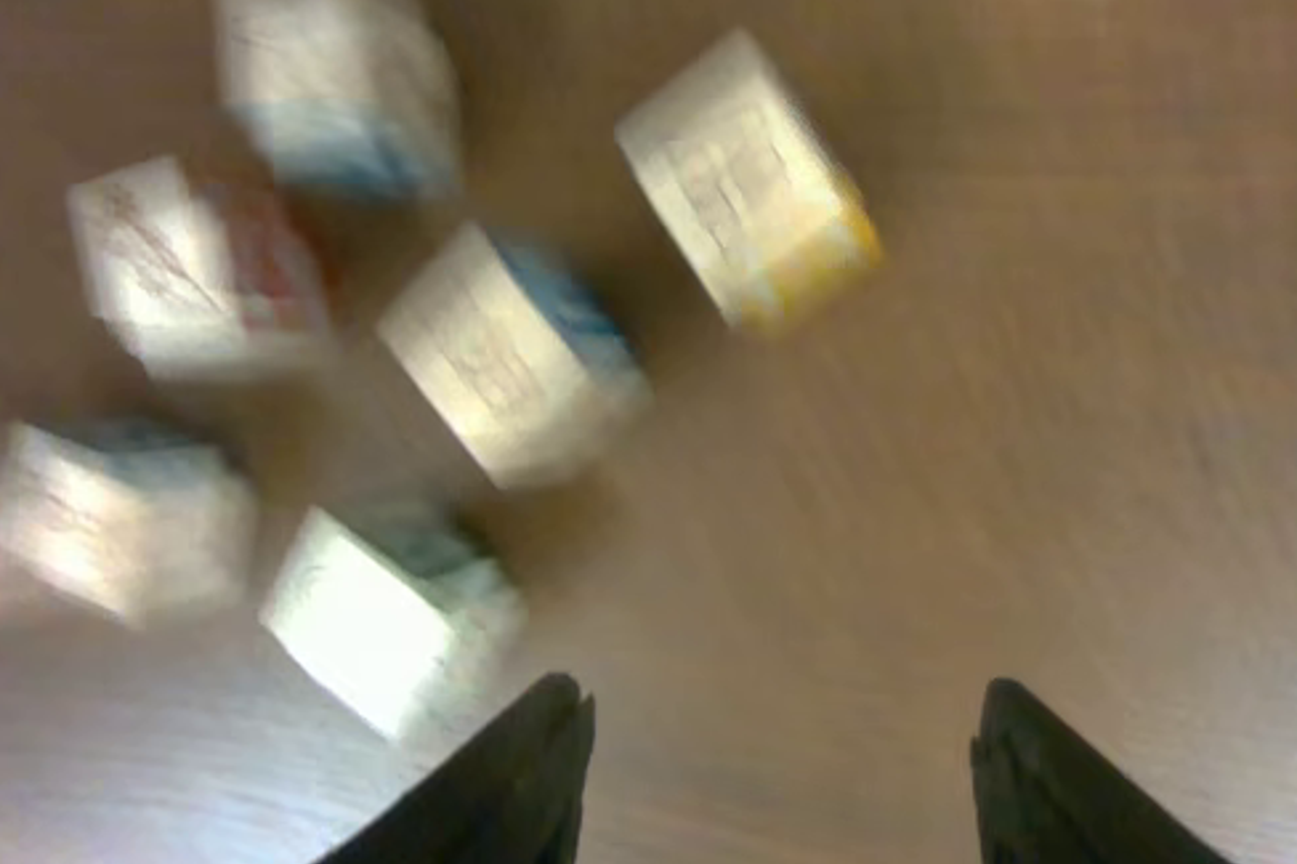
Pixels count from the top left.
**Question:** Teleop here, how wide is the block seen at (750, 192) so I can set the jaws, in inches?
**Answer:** 1.2 in

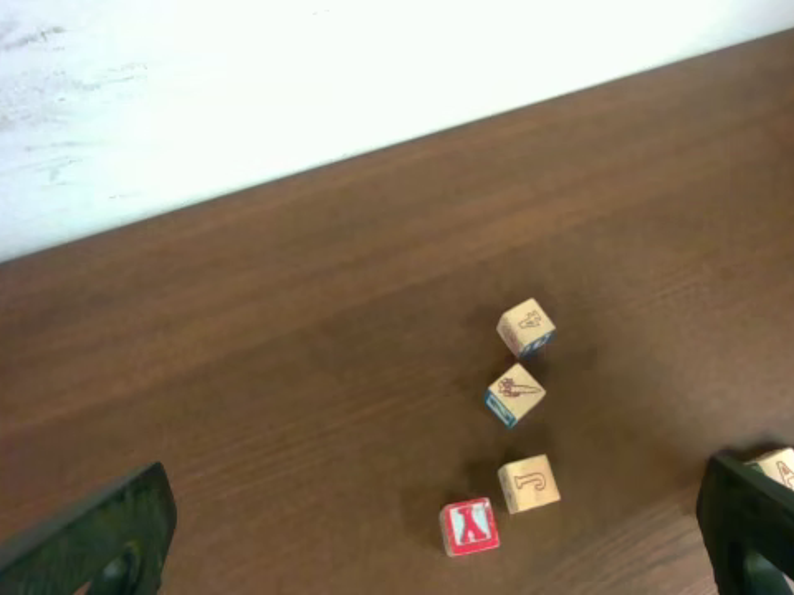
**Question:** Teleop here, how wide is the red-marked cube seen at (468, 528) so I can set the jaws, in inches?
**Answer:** 1.3 in

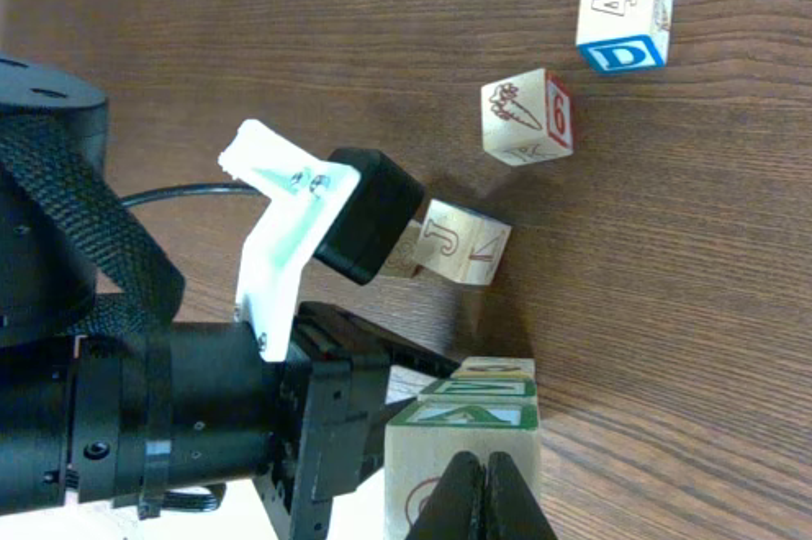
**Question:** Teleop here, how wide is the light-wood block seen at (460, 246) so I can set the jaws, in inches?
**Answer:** 1.5 in

